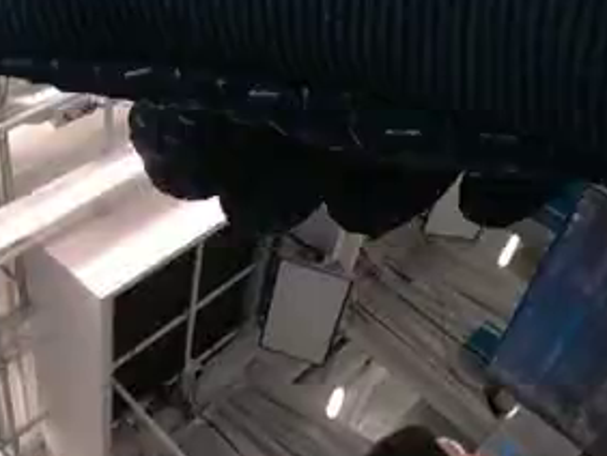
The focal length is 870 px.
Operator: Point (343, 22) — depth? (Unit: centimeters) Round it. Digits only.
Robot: 7
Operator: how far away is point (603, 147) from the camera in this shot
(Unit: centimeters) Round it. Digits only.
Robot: 7
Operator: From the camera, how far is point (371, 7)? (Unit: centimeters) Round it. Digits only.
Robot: 7
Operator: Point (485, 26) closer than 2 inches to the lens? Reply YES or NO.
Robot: NO
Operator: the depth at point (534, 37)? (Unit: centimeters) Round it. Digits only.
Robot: 6
